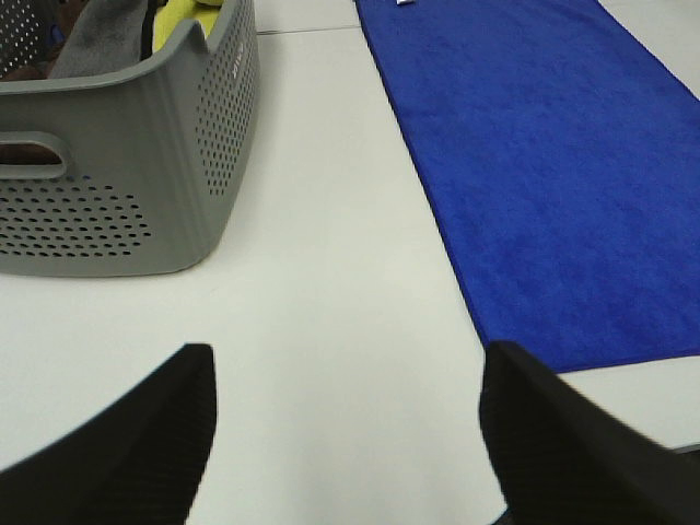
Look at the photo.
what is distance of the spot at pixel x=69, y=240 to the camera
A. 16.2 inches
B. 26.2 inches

A

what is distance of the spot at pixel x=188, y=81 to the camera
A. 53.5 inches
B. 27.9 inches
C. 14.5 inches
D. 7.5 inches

C

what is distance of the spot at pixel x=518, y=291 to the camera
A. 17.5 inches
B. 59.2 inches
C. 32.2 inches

A

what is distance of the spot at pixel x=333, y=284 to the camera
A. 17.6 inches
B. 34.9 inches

A

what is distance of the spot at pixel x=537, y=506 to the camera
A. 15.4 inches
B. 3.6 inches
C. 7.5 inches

B

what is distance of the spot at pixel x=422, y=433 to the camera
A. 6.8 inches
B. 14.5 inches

B

